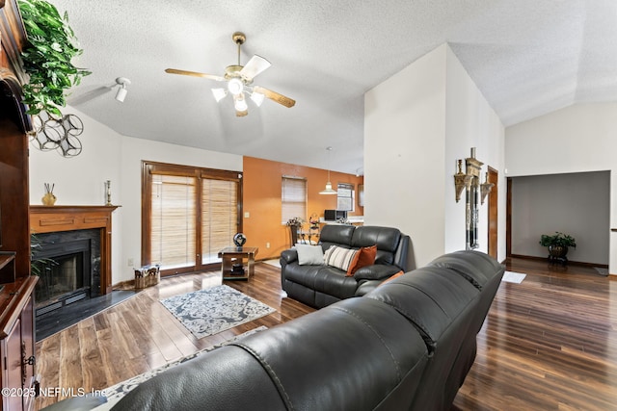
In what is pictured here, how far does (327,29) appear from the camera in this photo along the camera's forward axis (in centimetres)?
246

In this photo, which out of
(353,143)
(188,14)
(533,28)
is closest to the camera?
(188,14)

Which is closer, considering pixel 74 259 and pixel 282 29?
pixel 282 29

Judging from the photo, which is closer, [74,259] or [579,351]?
[579,351]

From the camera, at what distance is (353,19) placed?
7.76 ft

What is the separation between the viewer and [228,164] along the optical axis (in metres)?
5.63

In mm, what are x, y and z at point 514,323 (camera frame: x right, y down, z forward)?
(2343, 1350, 2889)

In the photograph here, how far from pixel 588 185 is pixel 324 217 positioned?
6.10 m

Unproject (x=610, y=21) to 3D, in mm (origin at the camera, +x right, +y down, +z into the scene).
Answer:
(3352, -2042, 2814)

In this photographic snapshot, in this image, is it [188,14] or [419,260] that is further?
[419,260]

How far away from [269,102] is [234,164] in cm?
221

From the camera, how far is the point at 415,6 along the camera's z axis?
2.26m

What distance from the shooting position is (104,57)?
2629 millimetres

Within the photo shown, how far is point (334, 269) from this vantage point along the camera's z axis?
3.30 metres

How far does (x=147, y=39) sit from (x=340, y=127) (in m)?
3.25

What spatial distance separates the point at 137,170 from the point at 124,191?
1.33 feet

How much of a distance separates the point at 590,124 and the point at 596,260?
299 cm

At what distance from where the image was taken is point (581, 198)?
582 centimetres

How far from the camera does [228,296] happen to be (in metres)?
3.66

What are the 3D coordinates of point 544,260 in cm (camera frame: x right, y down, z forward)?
(573, 134, 617)

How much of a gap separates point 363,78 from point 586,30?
8.29 feet

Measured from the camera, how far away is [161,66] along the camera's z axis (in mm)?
2900

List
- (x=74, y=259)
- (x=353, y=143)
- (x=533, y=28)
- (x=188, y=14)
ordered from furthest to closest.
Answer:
(x=353, y=143), (x=74, y=259), (x=533, y=28), (x=188, y=14)
